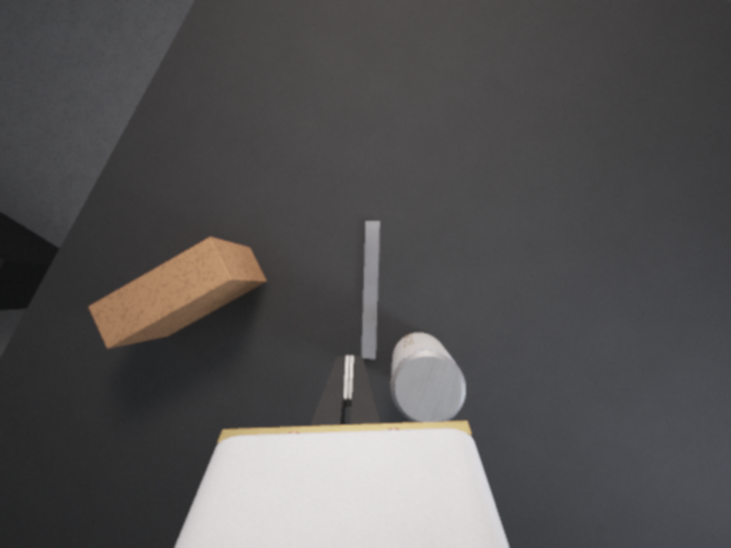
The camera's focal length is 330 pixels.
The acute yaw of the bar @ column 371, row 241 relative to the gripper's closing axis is 86 degrees.
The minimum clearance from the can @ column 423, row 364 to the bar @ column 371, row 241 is 2.1 centimetres.
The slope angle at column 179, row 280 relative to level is 0 degrees.
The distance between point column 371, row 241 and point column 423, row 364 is 18.0 centimetres.
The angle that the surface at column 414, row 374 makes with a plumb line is 90 degrees.
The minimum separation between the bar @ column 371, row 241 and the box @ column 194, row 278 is 13.0 centimetres.
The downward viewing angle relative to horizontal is 84 degrees.
